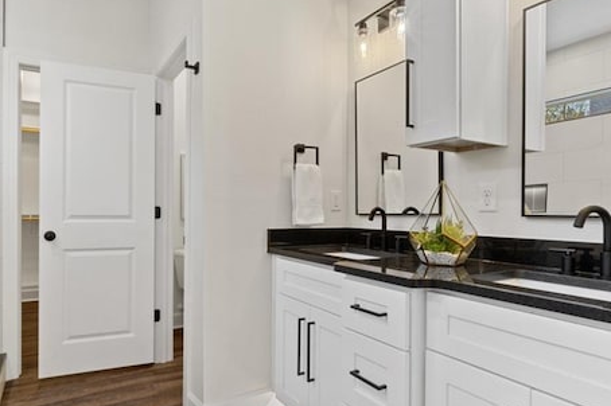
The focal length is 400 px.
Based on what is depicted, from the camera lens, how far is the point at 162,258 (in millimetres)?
2845

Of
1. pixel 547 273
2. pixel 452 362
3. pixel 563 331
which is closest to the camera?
pixel 563 331

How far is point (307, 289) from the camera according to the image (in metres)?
1.86

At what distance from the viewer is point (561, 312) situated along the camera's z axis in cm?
96

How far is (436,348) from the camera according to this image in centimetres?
122

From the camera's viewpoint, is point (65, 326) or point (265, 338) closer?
point (265, 338)

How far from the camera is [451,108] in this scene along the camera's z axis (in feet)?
5.18

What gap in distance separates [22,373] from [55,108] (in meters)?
1.79

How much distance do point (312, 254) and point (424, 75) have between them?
89cm

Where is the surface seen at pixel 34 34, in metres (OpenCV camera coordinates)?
(-1.83, -1.14, 2.57)

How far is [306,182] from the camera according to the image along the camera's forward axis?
7.26 feet

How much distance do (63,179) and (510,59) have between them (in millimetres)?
2597

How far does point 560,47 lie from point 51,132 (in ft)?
9.04

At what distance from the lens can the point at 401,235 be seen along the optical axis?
2.13 m

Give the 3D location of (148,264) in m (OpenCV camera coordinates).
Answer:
(-1.13, 0.44, 2.79)

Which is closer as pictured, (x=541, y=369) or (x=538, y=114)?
(x=541, y=369)

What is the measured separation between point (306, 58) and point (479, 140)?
45.1 inches

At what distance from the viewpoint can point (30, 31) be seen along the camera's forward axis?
2.56 m

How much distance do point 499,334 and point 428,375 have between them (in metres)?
0.27

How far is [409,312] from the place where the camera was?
126cm

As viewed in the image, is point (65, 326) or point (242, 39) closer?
point (242, 39)

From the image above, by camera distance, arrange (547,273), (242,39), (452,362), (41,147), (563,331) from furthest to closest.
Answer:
(41,147) → (242,39) → (547,273) → (452,362) → (563,331)

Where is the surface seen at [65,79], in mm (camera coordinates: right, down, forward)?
(-1610, -823, 2569)
